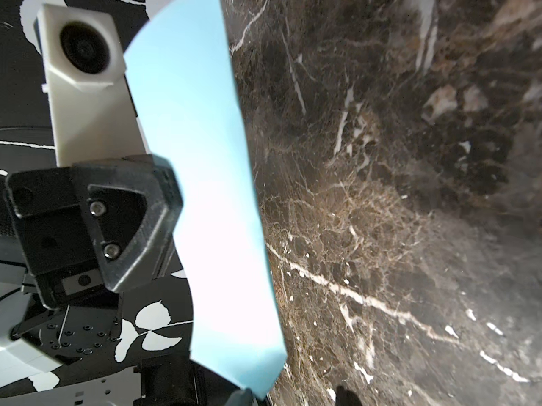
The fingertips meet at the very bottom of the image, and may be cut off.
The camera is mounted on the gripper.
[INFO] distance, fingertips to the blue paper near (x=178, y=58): 0.11 metres
